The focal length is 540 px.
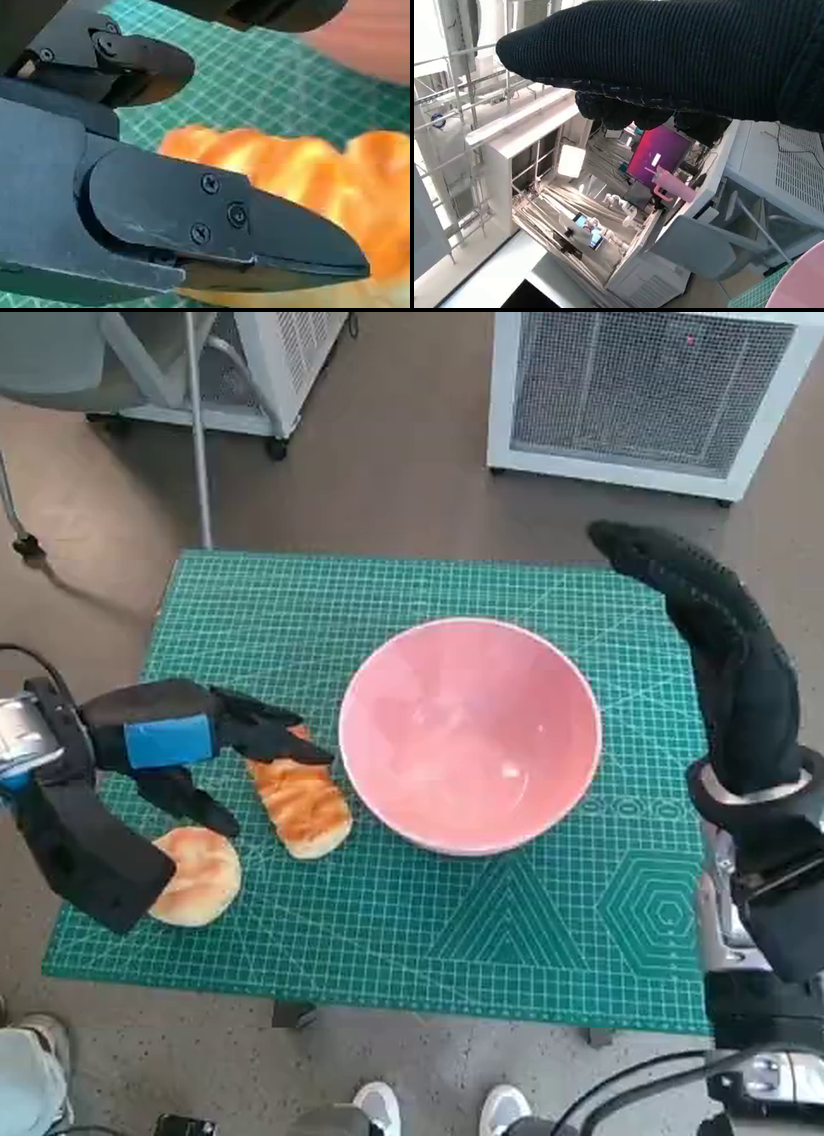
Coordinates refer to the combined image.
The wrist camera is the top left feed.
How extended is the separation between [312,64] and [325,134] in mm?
50

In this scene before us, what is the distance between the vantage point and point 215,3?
113 millimetres

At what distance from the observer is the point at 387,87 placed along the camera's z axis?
248 millimetres

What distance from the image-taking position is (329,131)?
239 mm

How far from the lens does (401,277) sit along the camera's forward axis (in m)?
0.15

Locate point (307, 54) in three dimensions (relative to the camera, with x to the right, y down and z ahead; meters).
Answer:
(0.050, -0.050, 0.281)

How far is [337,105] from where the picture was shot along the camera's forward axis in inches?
9.80

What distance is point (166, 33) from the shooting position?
344 millimetres

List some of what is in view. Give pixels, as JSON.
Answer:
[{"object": "long bread", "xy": [373, 231]}]

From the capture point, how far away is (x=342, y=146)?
23.1 cm

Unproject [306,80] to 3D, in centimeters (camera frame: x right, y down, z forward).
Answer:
(4.7, -3.5, 26.7)

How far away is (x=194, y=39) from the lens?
327mm
